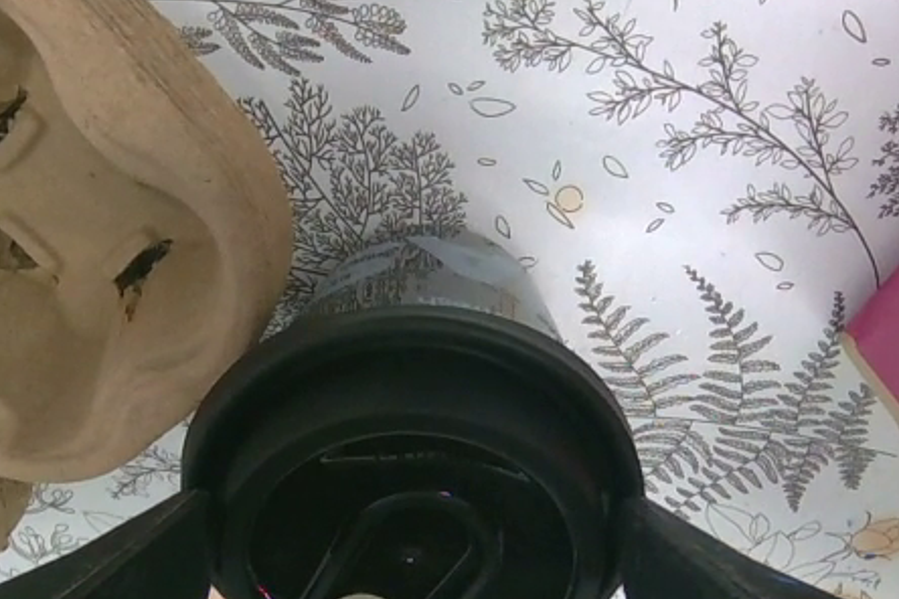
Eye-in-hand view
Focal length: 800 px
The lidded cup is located 1.0 inches from the end effector's fingertips.
